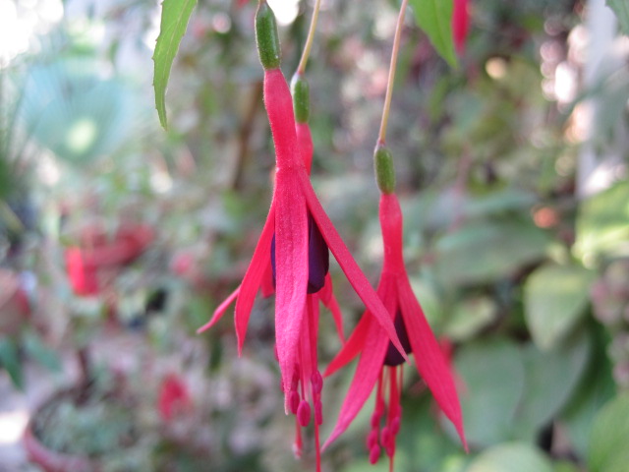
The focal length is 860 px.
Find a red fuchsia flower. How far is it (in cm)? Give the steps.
Location: (386, 356)
Edges: (390, 466), (396, 197)
Size in the image = √((396 − 390)² + (466 − 197)²) = 269 px
True size ≈ 3.8 cm
Depth = focal length × true size / size in the image = 860 × 3.8 / 269 = 12.1 cm
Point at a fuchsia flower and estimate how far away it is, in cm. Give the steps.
Location: (294, 250)
Edges: (262, 2), (317, 466)
Size in the image = √((317 − 262)² + (466 − 2)²) = 467 px
True size ≈ 6.2 cm
Depth = focal length × true size / size in the image = 860 × 6.2 / 467 = 11.4 cm
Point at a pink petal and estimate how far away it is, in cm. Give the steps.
Location: (289, 269)
Edges: (287, 391), (291, 169)
Size in the image = √((291 − 287)² + (391 − 169)²) = 222 px
True size ≈ 2.9 cm
Depth = focal length × true size / size in the image = 860 × 2.9 / 222 = 11.2 cm
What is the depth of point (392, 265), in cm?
12.3
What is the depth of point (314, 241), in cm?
11.3
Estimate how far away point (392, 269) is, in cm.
12.3
